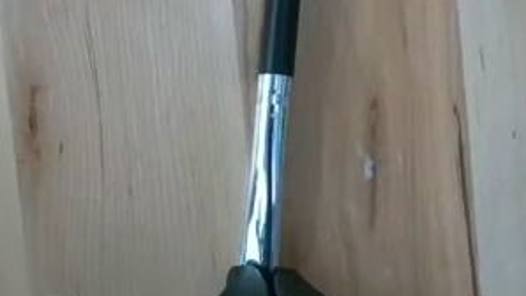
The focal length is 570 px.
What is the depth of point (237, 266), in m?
0.10
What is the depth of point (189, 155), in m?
0.10
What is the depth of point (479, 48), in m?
0.10
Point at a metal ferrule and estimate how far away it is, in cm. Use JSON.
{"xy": [269, 141], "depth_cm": 10.2}
